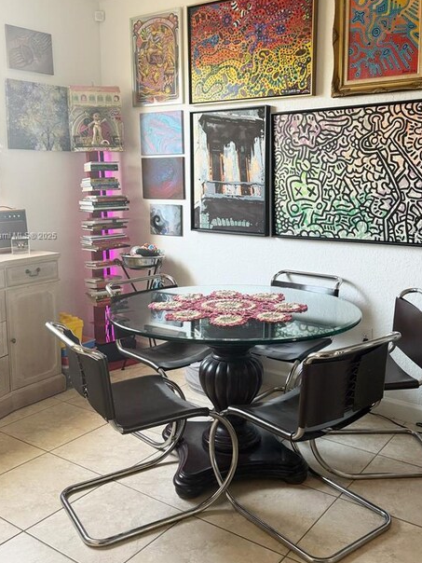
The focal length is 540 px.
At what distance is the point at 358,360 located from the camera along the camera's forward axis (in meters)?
1.96

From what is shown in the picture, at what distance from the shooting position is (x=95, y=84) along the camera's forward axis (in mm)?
4177

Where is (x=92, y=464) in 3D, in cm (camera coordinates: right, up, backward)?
(-57, -88, -270)

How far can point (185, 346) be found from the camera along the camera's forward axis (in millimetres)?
2972

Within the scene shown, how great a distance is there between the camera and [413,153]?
282 cm

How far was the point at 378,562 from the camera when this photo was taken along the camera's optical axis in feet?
6.50

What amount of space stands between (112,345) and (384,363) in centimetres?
236

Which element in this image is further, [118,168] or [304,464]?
[118,168]

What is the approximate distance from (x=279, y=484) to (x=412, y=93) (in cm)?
211

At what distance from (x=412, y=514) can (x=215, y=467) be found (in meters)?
0.83

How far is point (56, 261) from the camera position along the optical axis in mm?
3498

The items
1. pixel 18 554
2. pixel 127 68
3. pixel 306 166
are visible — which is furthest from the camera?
pixel 127 68

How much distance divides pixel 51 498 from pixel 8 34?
2895mm

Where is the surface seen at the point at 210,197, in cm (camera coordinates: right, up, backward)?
(-1, 59, -370)

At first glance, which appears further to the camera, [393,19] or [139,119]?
[139,119]

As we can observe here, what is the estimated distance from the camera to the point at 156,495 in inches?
95.6

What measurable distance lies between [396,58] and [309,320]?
1544 millimetres

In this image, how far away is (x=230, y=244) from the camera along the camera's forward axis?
3692mm

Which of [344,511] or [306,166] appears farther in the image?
[306,166]

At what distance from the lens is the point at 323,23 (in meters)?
3.03

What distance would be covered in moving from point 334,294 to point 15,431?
6.39ft

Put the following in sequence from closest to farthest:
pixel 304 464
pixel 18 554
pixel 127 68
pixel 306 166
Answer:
1. pixel 18 554
2. pixel 304 464
3. pixel 306 166
4. pixel 127 68

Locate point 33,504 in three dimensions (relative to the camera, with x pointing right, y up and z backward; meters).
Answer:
(-0.75, -0.94, -2.39)
